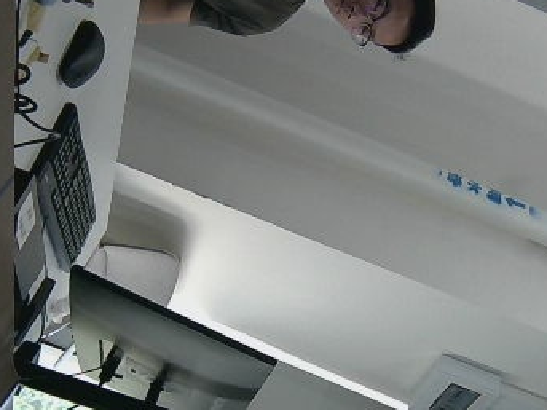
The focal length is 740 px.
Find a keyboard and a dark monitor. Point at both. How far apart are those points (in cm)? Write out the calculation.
Keyboard: pixel (59, 168), depth ≈ 120.2 cm
Dark monitor: pixel (204, 375), depth ≈ 115.7 cm
Offset across the image ≈ 41.0 cm
Depth offset = 120.2 − 115.7 = 4.5 cm
Distance = √(offset across the image² + depth offset²) = √(41.0² + 4.5²) = 41.2 cm
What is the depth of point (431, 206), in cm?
261.2
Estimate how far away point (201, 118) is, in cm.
253.3
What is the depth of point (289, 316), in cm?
274.4
